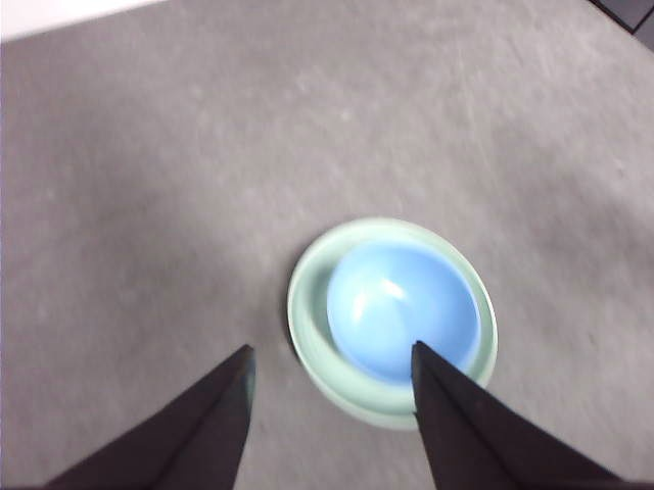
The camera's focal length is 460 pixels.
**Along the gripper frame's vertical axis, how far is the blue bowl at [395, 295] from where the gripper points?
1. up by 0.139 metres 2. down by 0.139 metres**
2

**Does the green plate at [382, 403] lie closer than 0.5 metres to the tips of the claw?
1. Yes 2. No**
1

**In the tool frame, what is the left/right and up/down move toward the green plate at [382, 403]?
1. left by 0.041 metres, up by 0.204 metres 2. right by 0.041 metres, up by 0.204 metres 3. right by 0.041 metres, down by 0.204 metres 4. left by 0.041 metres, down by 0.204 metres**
3

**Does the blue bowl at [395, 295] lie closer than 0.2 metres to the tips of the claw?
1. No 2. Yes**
1

